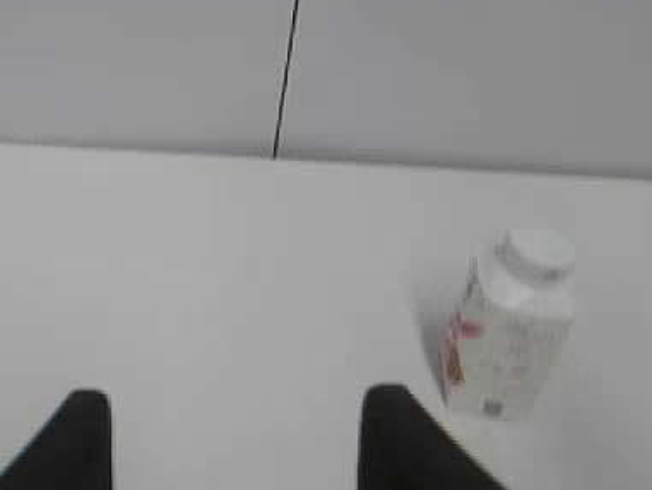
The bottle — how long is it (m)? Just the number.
0.111

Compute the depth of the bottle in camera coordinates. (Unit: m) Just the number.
0.455

